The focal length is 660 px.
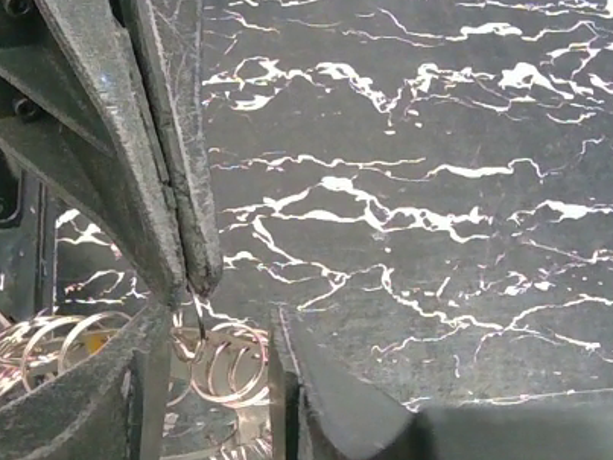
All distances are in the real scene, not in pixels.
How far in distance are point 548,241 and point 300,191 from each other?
0.17m

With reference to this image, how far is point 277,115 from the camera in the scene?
1.557ft

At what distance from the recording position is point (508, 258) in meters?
0.44

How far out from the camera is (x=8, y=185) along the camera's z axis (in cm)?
40.1

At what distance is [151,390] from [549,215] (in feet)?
1.30

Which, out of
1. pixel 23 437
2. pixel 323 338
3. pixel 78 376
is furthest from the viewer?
pixel 323 338

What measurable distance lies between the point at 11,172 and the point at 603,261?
15.34 inches

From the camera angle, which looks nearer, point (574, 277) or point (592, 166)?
point (574, 277)

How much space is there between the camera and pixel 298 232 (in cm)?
42.5

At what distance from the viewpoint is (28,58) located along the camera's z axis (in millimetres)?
156

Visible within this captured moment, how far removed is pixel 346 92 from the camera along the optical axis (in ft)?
1.63

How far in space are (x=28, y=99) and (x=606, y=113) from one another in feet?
1.55

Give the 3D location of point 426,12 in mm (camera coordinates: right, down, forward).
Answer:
(98, -179, 557)

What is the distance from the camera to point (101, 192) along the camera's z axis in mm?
156

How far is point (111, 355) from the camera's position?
107 millimetres

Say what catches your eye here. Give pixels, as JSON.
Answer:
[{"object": "keyring", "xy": [221, 363]}]

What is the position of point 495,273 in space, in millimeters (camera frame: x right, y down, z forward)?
(119, 28, 433)

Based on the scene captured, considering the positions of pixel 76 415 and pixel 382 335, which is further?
pixel 382 335
